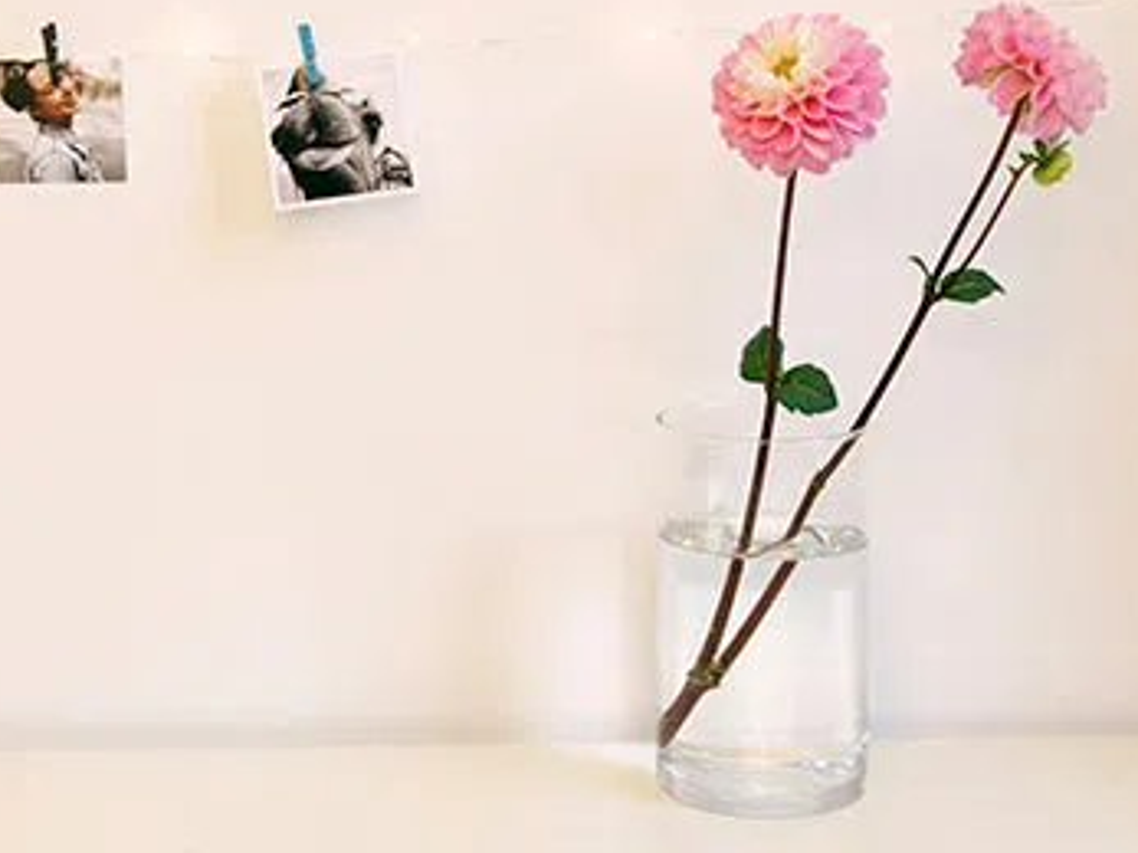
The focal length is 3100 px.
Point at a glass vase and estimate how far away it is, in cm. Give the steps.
Pixel: (792, 651)
Edge pixels: (752, 388), (769, 815)
Span in pixels = sqrt((769 - 752)**2 + (815 - 388)**2) = 427 px
Physical span ~ 16.8 cm
Distance = focal length * physical span / span in pixels = 3100 * 16.8 / 427 = 122.0 cm
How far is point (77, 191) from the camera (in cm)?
129.7
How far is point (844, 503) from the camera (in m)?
1.230
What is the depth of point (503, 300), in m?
1.290
